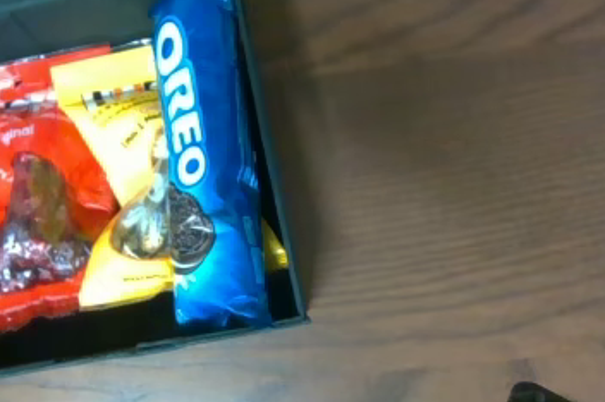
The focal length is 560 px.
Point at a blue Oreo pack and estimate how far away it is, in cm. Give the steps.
Location: (220, 296)
Edges: (170, 147), (247, 140)
Span in pixels = √((247 − 170)² + (147 − 140)²) = 77 px
Physical span ≈ 3.6 cm
Distance from the camera = focal length × physical span / span in pixels = 560 × 3.6 / 77 = 26.2 cm
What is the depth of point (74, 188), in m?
0.318
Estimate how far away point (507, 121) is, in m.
0.323
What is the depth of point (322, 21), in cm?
34.5
